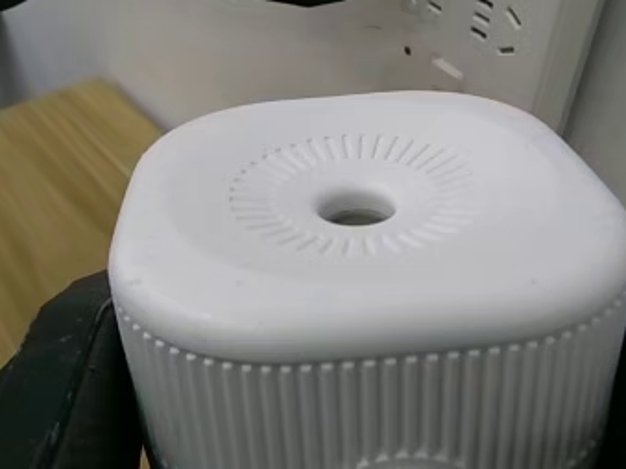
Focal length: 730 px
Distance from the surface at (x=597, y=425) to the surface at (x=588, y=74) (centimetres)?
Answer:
approx. 20.1 cm
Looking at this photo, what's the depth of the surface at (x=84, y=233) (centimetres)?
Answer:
approx. 50.2 cm
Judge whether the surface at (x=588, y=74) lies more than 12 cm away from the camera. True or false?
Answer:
true
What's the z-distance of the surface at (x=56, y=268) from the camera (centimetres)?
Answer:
approx. 47.4 cm
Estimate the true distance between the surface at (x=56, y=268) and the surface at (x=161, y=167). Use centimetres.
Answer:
approx. 41.6 cm
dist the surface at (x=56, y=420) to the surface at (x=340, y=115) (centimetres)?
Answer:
approx. 5.5 cm
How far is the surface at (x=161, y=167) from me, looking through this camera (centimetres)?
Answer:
approx. 8.8 cm
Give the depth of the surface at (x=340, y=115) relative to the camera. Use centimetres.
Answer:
approx. 9.9 cm
